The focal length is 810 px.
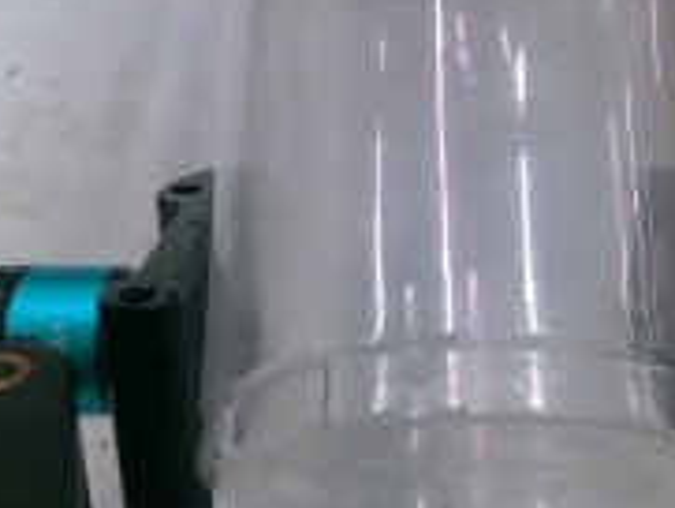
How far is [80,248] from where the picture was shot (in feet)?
0.730

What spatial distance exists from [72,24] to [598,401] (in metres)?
0.230

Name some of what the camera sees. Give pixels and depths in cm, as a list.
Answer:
- cup [460,147]: 7.7 cm

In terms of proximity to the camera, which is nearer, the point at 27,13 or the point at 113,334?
the point at 113,334

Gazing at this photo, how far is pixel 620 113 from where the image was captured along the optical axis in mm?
79

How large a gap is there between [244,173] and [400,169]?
0.019 m

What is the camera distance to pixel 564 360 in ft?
0.230

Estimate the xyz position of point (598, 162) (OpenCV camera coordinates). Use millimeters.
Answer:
(25, -9, 76)

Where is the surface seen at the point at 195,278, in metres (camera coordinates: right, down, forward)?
(-0.015, 0.003, 0.088)

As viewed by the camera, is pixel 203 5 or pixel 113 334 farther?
pixel 203 5

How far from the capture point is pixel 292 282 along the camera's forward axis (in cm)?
7.9

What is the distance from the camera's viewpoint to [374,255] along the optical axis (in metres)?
0.076

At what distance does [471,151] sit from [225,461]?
3.8 centimetres

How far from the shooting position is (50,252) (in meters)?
0.222

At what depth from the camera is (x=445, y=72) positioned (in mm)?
79

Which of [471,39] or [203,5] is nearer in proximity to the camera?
[471,39]

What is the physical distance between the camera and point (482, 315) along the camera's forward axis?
7.1 cm
